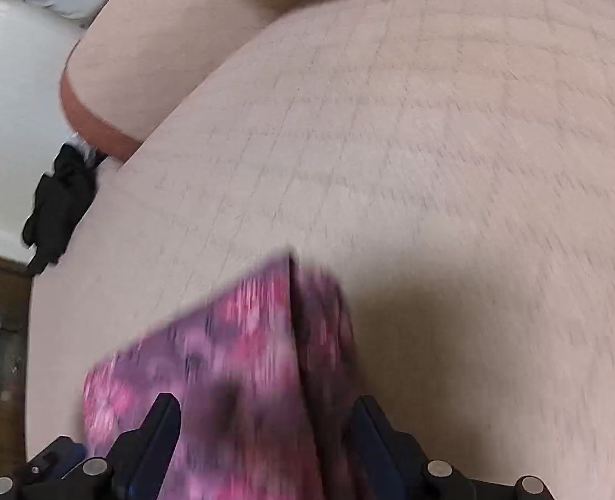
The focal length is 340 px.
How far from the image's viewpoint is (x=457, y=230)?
0.486 ft

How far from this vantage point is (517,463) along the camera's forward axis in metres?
0.092

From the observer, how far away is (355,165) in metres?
0.200

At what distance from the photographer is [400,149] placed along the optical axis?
0.184 m

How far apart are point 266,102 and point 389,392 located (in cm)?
26.3

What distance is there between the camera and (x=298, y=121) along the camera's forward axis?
9.84 inches

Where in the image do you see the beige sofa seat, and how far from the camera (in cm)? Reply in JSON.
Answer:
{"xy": [491, 204], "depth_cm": 14.1}

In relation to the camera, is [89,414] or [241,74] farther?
[241,74]

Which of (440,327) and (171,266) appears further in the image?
(171,266)

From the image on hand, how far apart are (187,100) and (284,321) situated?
1.460 feet

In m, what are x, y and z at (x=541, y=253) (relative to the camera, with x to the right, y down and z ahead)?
(0.099, -0.003, 0.119)

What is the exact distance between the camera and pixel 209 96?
1.293 ft

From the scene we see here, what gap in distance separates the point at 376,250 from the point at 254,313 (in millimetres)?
71

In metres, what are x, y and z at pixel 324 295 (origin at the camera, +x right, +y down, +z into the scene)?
(0.007, 0.019, 0.144)

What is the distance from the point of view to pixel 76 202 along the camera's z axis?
1.709 ft

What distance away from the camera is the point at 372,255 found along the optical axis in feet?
0.562

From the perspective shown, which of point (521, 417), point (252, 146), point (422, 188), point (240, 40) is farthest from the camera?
point (240, 40)

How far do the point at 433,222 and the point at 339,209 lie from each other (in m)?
0.058
